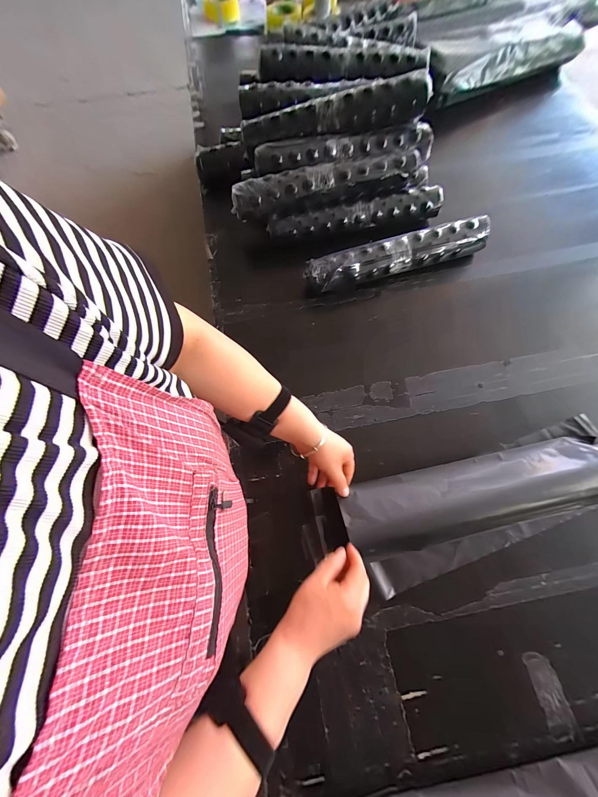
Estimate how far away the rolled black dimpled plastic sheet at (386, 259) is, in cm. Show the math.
Edge pixels: (305, 280), (490, 230)
Actual size ≈ 43.0 cm
Apparent size = sqrt((490 - 305)^2 + (280 - 230)^2) = 192 px
Focal length ≈ 280 px
Distance = focal length * actual size / apparent size = 280 * 43.0 / 192 = 62.7 cm
